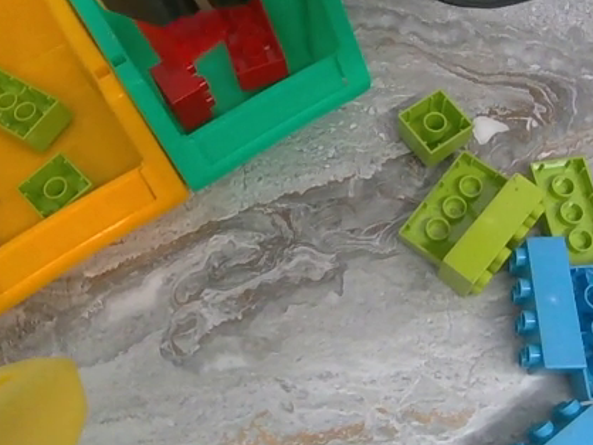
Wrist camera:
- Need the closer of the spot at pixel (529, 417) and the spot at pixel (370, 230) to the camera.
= spot at pixel (529, 417)
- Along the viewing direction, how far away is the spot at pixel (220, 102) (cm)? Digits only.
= 35.8
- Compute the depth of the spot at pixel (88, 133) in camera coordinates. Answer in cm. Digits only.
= 36.0
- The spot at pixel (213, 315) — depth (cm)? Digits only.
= 31.2
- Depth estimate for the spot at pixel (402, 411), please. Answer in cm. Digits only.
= 28.0
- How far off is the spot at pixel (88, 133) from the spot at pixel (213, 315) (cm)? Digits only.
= 14.5
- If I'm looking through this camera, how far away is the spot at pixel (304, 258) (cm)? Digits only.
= 31.6
